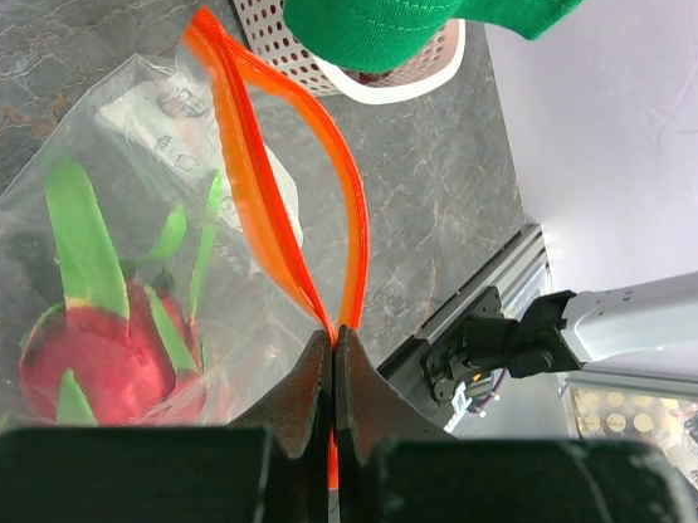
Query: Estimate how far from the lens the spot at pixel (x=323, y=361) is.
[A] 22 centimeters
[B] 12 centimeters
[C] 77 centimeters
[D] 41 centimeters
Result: [B]
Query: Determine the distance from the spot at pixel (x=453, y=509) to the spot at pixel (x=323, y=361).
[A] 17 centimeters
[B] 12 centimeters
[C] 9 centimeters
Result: [C]
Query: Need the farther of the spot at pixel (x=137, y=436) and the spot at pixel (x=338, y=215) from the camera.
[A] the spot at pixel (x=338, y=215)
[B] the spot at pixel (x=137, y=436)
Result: [A]
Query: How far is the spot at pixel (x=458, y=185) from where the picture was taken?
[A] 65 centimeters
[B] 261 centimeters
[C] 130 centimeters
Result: [A]
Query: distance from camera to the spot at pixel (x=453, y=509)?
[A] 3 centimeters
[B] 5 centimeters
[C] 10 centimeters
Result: [A]
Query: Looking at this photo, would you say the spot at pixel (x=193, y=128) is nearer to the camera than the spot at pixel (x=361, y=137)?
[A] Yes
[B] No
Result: [A]
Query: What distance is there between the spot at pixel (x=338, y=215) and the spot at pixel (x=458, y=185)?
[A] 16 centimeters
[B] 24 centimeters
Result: [B]
